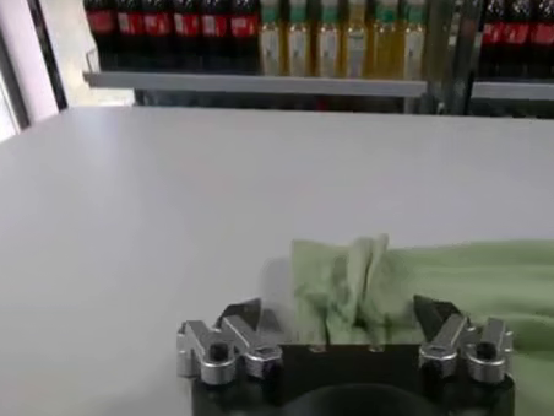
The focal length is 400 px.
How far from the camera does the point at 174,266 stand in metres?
0.286

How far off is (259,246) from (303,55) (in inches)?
33.26

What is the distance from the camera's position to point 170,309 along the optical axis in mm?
251

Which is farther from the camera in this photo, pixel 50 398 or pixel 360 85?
pixel 360 85

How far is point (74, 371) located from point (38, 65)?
194.3 cm

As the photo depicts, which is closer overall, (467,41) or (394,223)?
(394,223)

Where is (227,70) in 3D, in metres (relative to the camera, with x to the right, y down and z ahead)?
(-0.128, -0.361, 1.077)

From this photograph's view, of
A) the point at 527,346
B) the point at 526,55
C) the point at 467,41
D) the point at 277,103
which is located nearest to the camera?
the point at 527,346

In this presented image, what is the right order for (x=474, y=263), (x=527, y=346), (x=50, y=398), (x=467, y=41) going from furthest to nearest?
(x=467, y=41), (x=474, y=263), (x=527, y=346), (x=50, y=398)

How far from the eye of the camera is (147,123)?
529 millimetres

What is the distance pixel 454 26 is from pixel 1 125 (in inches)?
78.94

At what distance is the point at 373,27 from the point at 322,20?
129 mm

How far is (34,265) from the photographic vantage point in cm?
28.9

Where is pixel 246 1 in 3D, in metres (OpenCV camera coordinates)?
(-0.071, -0.503, 0.991)

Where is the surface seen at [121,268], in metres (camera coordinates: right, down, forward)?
(-0.105, 0.041, 0.286)

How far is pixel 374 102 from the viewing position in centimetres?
126.2

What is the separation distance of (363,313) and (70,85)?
1.876 m

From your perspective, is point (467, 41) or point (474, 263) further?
point (467, 41)

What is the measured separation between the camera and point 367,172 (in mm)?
404

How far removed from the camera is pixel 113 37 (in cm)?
106.5

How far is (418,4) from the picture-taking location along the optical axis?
0.957 metres

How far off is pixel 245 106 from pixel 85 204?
106.5cm

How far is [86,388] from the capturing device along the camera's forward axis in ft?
0.679
